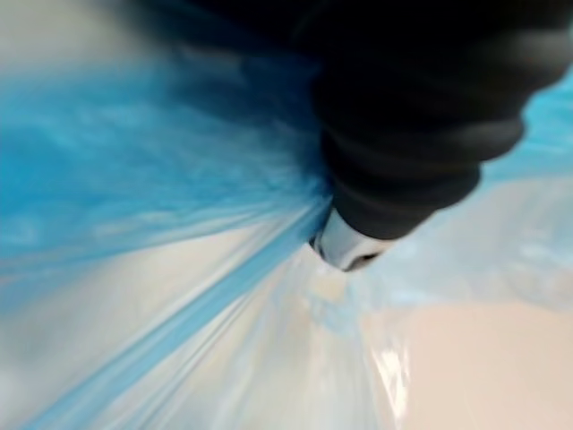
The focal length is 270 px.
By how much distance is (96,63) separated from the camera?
0.09 metres

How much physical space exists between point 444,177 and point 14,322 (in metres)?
0.14

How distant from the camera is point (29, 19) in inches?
3.50

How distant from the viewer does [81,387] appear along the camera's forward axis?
16.1 centimetres

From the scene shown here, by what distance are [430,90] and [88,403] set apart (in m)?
0.22

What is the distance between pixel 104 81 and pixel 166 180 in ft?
0.23

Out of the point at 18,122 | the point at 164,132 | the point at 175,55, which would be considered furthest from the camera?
the point at 18,122

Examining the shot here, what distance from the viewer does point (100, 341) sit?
0.14m

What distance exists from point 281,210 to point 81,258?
0.11 metres

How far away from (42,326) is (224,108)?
0.13 meters

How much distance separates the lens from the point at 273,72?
0.07m

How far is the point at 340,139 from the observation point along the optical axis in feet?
0.29

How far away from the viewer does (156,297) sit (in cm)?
15.5

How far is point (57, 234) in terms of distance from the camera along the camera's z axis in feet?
0.48

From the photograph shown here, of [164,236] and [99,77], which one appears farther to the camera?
[164,236]

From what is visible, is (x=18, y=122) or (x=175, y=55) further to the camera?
(x=18, y=122)

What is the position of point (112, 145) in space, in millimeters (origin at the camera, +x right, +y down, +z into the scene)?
(-93, -39, 138)

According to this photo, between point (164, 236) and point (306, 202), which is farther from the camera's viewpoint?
point (164, 236)

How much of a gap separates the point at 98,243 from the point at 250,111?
0.13 m

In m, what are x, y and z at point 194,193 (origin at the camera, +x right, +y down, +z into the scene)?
(-0.038, -0.011, 0.104)

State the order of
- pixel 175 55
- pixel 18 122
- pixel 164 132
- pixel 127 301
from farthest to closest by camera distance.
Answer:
pixel 127 301 > pixel 18 122 > pixel 164 132 > pixel 175 55

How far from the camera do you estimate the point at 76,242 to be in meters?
0.15

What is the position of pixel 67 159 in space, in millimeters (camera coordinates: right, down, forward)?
(-113, -32, 135)
